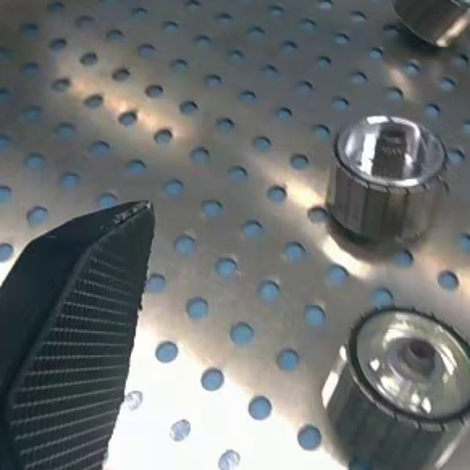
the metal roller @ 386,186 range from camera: 19.2cm
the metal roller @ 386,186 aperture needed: 3.5cm
